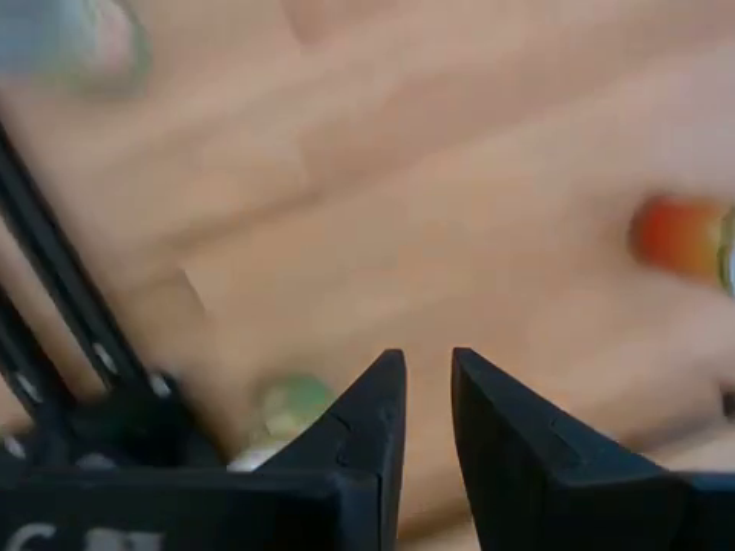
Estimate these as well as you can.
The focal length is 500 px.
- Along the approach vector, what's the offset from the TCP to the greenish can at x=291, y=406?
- 0.202 m from the fingertips.
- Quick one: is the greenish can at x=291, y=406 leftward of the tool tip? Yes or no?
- Yes
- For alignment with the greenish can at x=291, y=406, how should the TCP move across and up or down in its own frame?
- It's 0.072 m to the left and 0.148 m down in the gripper's frame.
